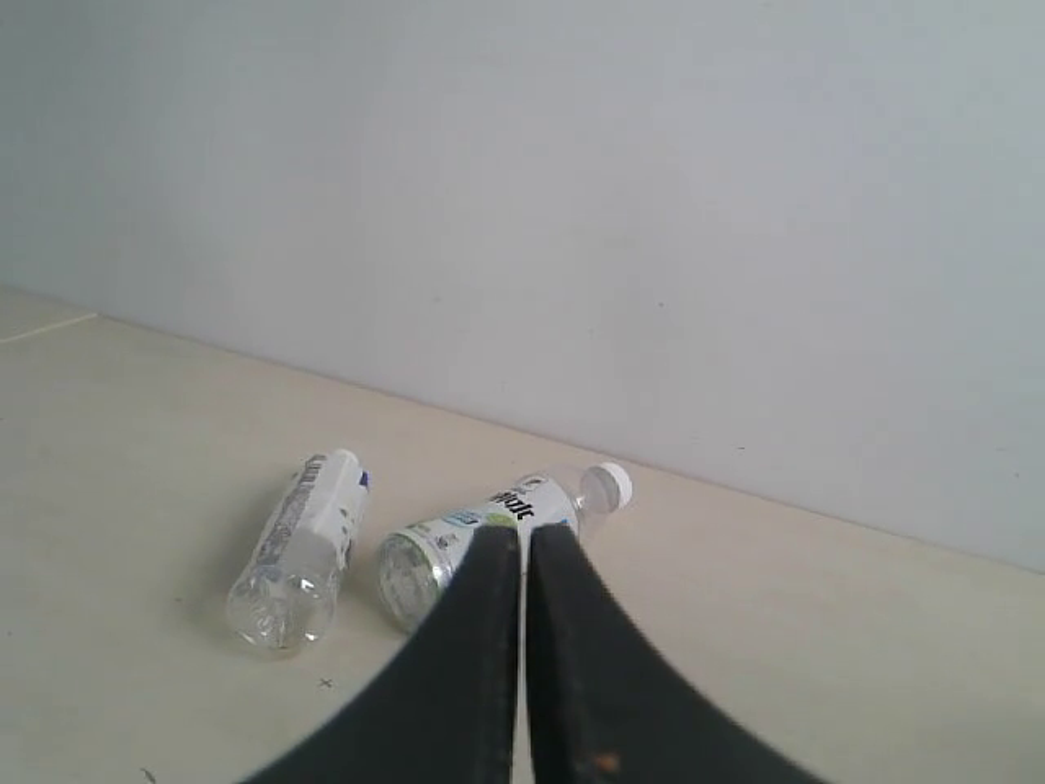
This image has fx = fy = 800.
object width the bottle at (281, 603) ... 2.4 in
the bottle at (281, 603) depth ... 19.9 in
